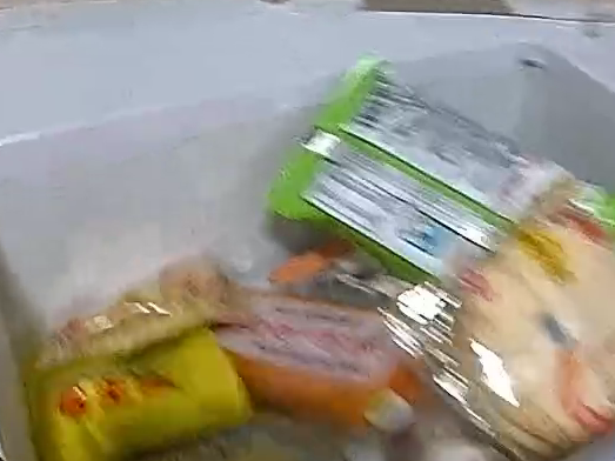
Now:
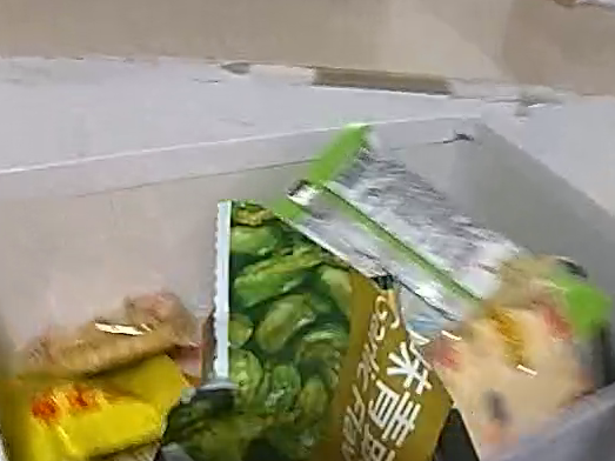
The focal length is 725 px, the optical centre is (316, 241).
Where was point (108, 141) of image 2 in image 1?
[137, 86]
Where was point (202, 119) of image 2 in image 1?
[239, 55]
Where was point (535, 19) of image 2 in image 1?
out of view
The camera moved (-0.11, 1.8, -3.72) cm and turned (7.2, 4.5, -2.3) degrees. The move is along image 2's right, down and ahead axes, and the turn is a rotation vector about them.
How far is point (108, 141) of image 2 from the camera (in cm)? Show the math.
In image 1: (137, 86)
Lens distortion: too large to triangulate
Depth by eye: about 41.3 cm
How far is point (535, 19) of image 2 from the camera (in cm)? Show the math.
In image 1: out of view, so can't triangulate
Depth by eye: about 63.2 cm
